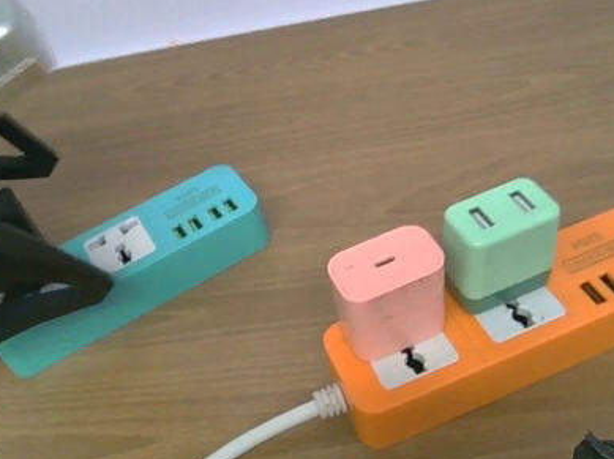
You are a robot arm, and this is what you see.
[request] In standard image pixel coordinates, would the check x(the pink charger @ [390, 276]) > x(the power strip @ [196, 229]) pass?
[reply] yes
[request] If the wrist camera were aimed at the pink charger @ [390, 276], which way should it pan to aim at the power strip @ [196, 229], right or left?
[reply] left
